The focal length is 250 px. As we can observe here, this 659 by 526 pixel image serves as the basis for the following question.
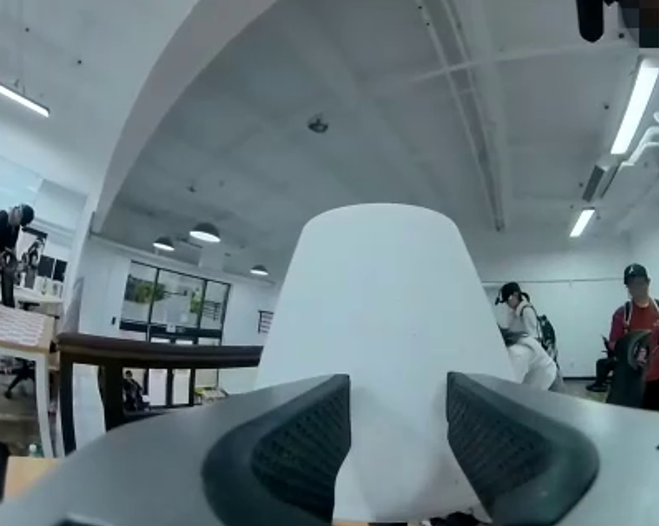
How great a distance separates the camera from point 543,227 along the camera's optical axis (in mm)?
4597

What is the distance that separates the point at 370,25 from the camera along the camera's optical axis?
1823 mm

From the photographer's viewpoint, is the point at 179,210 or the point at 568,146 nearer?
the point at 568,146

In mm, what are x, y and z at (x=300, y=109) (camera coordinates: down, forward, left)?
(-2044, 3145, 476)

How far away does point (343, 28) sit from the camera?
1918mm

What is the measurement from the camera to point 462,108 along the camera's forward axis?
226.7cm

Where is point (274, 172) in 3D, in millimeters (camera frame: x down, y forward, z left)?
(-1705, 4774, 1106)

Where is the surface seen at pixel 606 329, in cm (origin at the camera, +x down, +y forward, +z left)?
(165.0, 330.8, -598.1)

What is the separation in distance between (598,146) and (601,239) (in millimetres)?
3364

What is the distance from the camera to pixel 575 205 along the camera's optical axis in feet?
11.002

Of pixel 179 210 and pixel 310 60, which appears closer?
pixel 310 60

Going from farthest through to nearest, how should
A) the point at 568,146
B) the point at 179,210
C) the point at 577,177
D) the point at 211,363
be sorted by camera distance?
1. the point at 179,210
2. the point at 577,177
3. the point at 568,146
4. the point at 211,363

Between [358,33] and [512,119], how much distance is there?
2064 mm

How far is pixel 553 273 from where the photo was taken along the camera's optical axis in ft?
14.224

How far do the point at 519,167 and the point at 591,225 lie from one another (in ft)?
8.998

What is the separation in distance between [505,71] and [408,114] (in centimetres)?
134.3

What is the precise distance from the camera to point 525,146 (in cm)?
255.8

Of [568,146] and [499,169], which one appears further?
[499,169]

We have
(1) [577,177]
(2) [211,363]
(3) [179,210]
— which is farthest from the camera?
(3) [179,210]

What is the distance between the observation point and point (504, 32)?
1.342 meters

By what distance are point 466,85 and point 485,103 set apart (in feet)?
1.045

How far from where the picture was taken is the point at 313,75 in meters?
2.559

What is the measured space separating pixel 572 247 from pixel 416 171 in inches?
170.46
